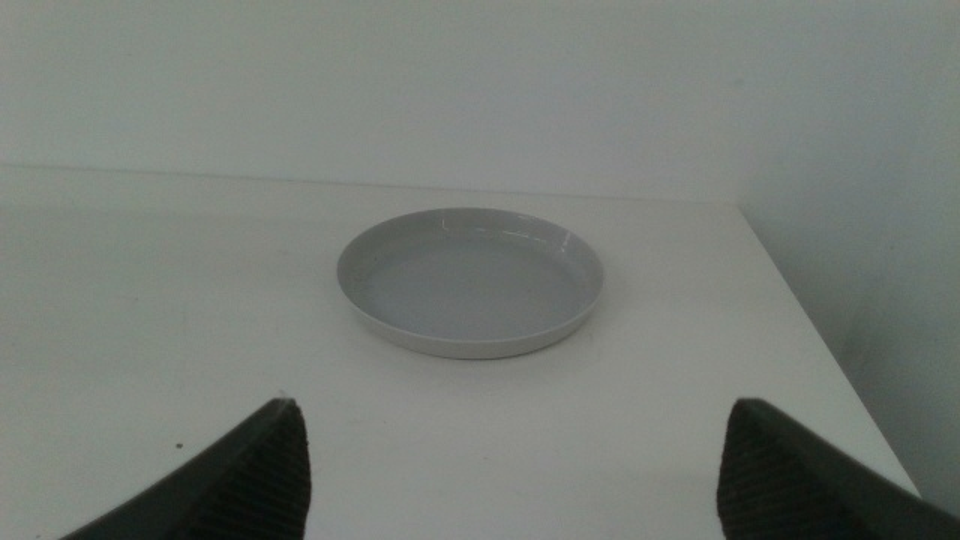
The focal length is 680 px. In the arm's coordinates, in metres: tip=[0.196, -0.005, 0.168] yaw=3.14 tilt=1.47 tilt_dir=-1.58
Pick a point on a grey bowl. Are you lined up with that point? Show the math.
Grey bowl: pixel (473, 278)
Where the gripper would land if it went straight down: below the picture
Offset right in the picture ≈ -0.007 m
Offset up in the picture ≈ 0.340 m
Picture right, in the arm's axes = (cos(yaw), sin(yaw)) = (cos(3.14), sin(3.14)) = (-1.000, 0.002)
Picture up, in the arm's axes = (-sin(yaw), cos(yaw)) = (-0.002, -1.000)
Move = offset right × picture right + offset up × picture up = -0.007 × (-1.000, 0.002) + 0.340 × (-0.002, -1.000) = (0.006, -0.340) m
New position = tip + move = (0.196, -0.005) + (0.006, -0.340) = (0.202, -0.345) m
Distance to move = √(0.006² + (-0.340)²) = 0.340 m
Lined up (within 0.02 m)? 0.340 ≥ 0.02, so no
